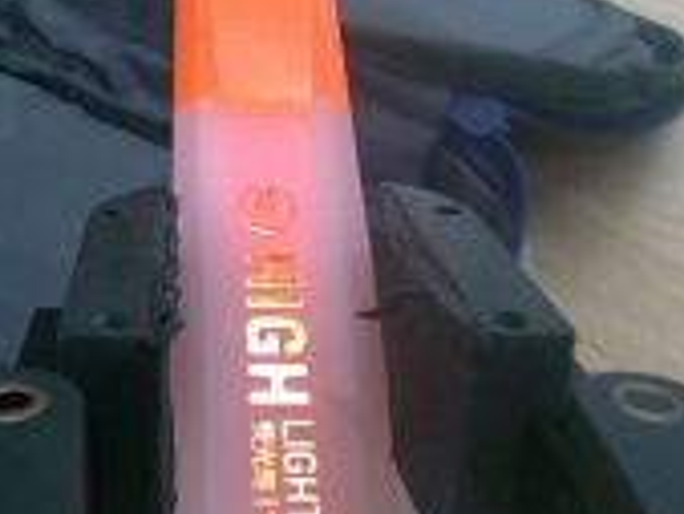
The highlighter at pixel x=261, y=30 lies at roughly 0.13 m from the camera.
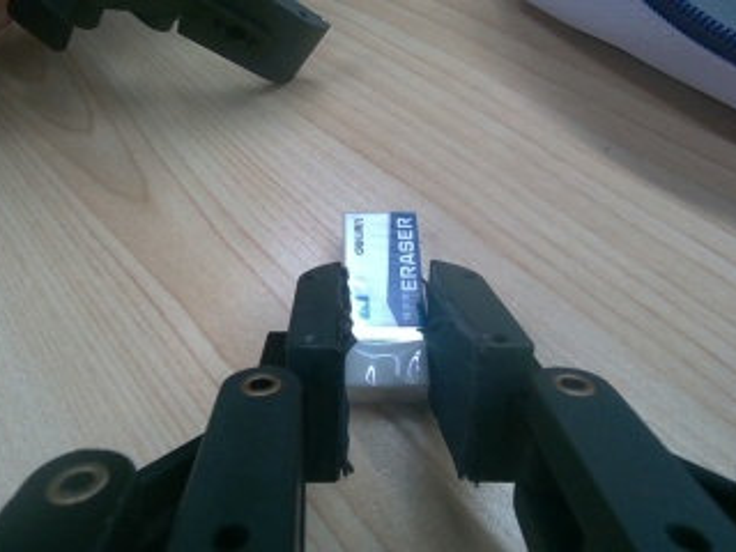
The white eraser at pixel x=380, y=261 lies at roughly 0.09 m from the camera.
